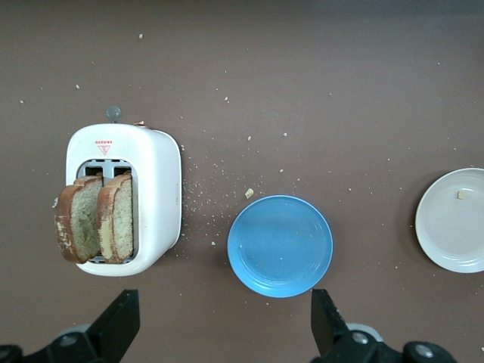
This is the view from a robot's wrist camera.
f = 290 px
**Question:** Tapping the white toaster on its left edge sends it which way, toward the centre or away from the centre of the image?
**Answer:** Toward the centre.

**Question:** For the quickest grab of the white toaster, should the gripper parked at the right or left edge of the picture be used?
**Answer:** Left.

